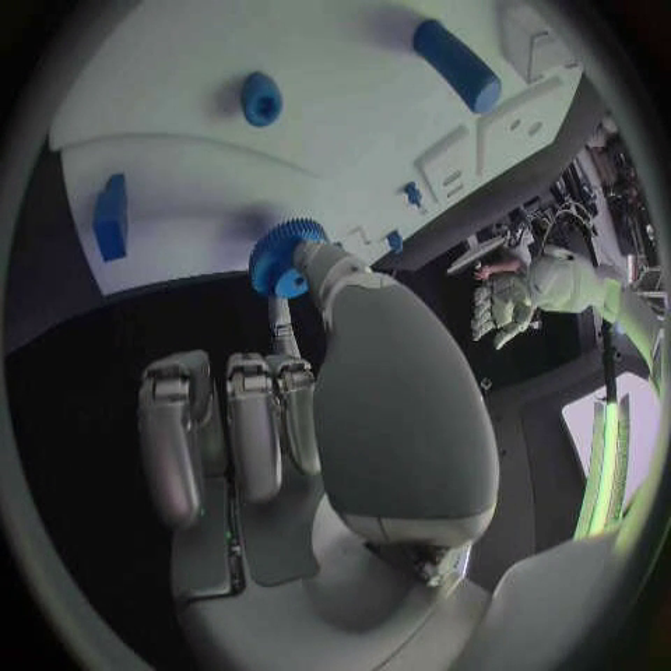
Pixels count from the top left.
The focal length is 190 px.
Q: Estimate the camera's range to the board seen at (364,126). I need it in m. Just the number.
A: 0.081
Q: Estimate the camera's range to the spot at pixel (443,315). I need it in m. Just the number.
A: 2.154
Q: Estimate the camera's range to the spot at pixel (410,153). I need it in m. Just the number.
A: 0.117
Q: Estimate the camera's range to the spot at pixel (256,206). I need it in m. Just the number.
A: 0.113
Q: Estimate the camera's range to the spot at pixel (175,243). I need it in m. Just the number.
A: 0.099
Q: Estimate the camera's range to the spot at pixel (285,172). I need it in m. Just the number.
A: 0.099
